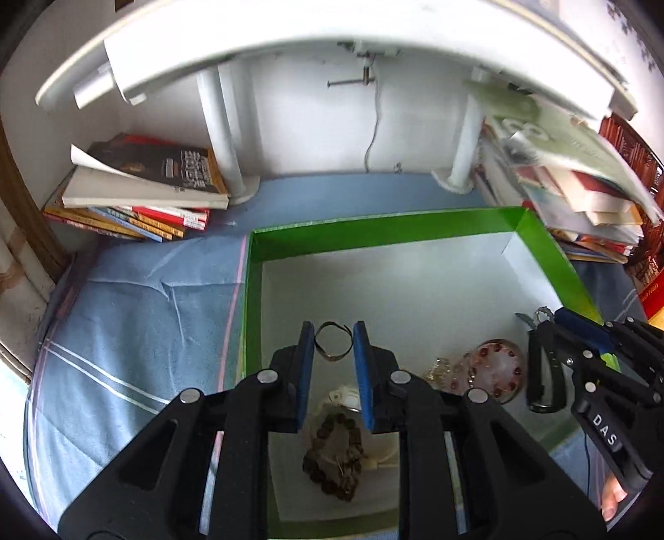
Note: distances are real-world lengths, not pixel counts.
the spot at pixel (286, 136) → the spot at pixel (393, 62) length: 200mm
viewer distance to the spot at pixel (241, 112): 317mm
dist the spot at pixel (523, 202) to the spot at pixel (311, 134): 314mm
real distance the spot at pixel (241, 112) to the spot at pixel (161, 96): 142mm
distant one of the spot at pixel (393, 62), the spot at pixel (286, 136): the spot at pixel (286, 136)
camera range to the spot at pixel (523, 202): 228mm
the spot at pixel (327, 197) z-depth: 349mm
